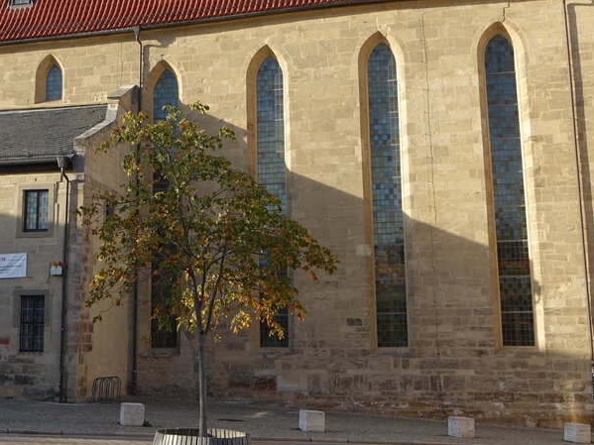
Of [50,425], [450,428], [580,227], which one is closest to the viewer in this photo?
[50,425]

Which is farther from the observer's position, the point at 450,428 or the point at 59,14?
the point at 59,14

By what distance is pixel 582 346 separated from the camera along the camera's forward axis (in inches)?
872

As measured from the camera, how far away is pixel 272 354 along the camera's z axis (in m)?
23.3

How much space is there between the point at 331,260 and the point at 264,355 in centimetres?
1073

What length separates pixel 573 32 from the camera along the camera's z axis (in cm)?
2341

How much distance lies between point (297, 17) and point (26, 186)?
8761 mm

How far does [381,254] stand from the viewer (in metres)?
23.6

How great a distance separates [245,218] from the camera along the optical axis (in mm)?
11672

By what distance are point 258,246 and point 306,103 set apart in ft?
43.5

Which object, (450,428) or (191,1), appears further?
(191,1)

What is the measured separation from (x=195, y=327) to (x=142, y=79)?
14.5m

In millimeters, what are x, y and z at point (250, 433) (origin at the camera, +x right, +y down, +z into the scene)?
(-898, 3969, 17329)

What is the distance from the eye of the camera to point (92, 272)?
21448 mm

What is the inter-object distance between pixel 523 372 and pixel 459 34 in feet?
28.4

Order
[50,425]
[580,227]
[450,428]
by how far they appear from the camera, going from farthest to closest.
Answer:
[580,227], [450,428], [50,425]

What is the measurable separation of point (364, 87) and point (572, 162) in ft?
18.2

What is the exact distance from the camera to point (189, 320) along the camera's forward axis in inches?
478

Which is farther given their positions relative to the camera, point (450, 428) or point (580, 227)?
point (580, 227)

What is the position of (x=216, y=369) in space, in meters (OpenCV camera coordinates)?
(-2.08, 3.77, 23.48)

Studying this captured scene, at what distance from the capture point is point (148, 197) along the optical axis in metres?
11.8

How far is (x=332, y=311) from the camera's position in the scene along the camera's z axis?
915 inches

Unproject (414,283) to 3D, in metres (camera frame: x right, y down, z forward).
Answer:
(2.88, 1.51, 23.04)
